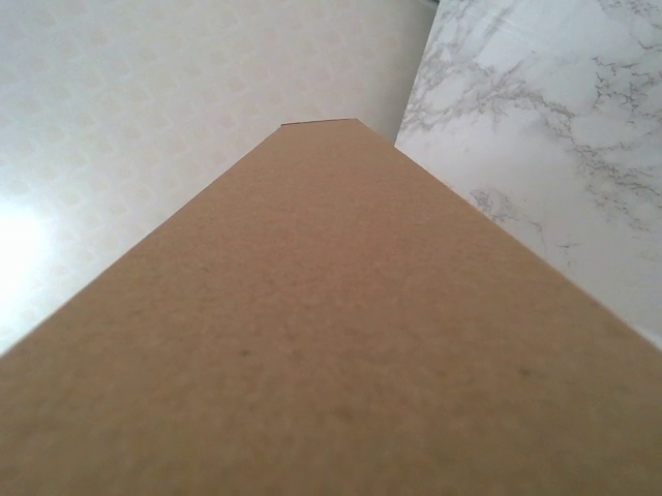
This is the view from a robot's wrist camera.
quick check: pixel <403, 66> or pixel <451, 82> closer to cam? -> pixel <451, 82>
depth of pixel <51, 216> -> ~0.692 m
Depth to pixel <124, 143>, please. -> ~0.698 m
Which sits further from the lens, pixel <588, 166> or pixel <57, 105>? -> pixel <57, 105>
